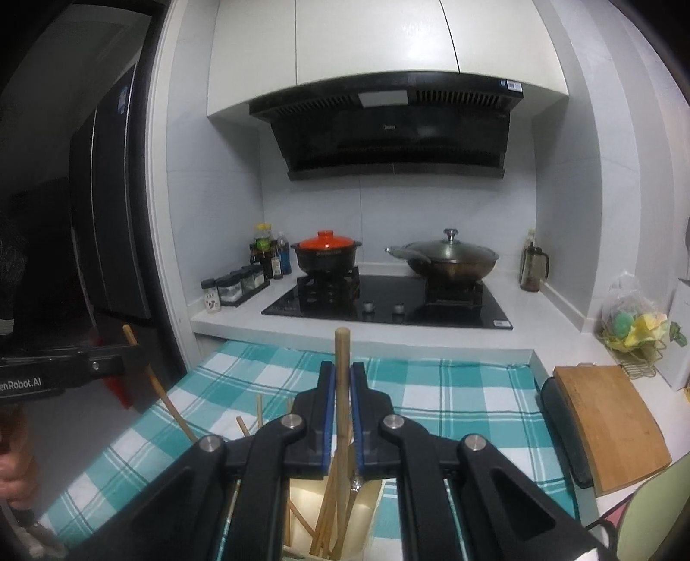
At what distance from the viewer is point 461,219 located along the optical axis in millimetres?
986

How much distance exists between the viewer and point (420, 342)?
1.996 feet

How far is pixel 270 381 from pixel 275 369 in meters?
0.046

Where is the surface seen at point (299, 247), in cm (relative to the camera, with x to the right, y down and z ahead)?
(-13.9, -17.1, 87.8)

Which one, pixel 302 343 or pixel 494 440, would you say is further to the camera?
pixel 302 343

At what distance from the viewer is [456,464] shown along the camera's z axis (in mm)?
60

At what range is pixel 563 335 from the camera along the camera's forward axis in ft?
1.767

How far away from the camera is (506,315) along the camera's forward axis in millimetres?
690

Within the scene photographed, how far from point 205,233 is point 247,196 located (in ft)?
1.067

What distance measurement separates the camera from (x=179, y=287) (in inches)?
29.45

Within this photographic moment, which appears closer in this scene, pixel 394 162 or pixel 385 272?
pixel 394 162

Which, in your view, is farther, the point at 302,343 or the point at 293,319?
the point at 293,319

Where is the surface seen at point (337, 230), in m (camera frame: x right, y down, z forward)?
(-0.013, -0.303, 1.157)

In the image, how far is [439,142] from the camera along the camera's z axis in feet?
2.544

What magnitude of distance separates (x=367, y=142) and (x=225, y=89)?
1.882ft

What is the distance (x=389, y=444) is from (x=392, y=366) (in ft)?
1.839

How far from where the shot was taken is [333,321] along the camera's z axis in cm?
74.1
